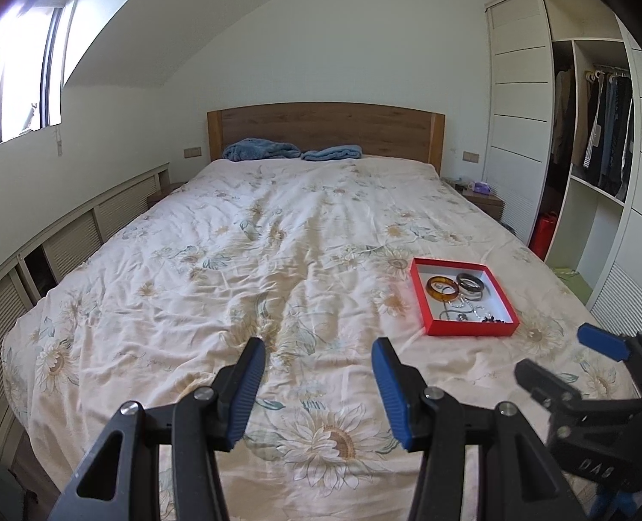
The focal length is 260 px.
Q1. what is the distance from camera to pixel <510, 302> minus the distance to pixel <311, 430>
[mm] Roughly is fine. Reply in plain English.
A1. Along the depth axis, pixel <510, 302> lies beyond pixel <311, 430> by 211 mm.

Q2. How far away does pixel <403, 421> sit from the point where this was shot, in mm? Roughly is fine. Reply in plain English.
A2. Pixel <403, 421> appears at a camera distance of 70 mm.

Q3. What's the z-distance of pixel <364, 288> from the camera, in mm? Roughly is fine. Reply in plain English.
A3. The camera sees pixel <364, 288> at a depth of 550 mm.

Q4. In this image, which is closer: pixel <481, 256> or pixel <186, 206>? Reply in plain English.
A4. For pixel <481, 256> versus pixel <186, 206>, closer to the camera is pixel <481, 256>.

Q5. Distance, pixel <510, 302> to pixel <252, 461>, in mm? Roughly is fine. Reply in plain English.
A5. The 3D distance between pixel <510, 302> and pixel <252, 461> comes to 594 mm.

